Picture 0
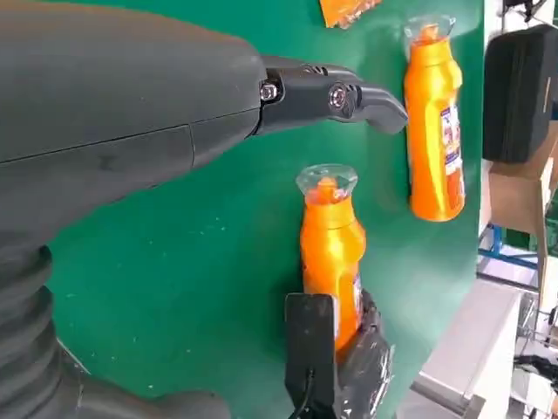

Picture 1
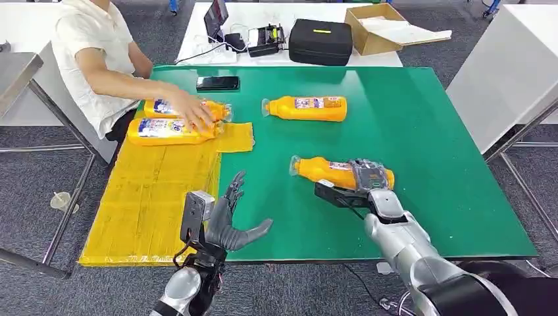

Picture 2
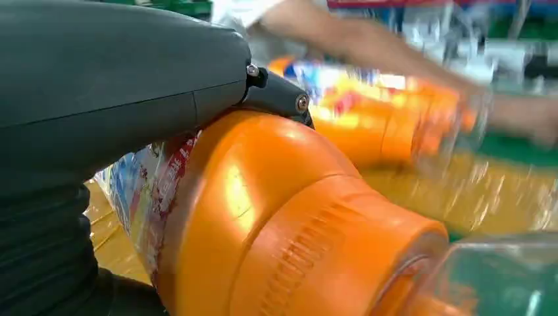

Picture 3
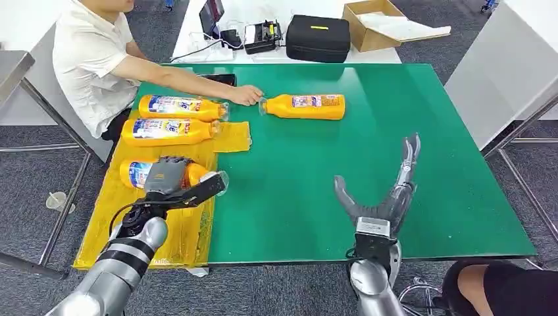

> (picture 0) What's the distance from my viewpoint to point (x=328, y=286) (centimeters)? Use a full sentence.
The camera sees point (x=328, y=286) at a depth of 35.4 centimetres.
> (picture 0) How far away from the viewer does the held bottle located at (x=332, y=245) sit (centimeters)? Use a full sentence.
Judging by eye, the held bottle located at (x=332, y=245) is 34.2 centimetres from the camera.
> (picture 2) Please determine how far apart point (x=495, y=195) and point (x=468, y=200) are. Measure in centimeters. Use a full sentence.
A string stretched from point (x=495, y=195) to point (x=468, y=200) would measure 2.2 centimetres.
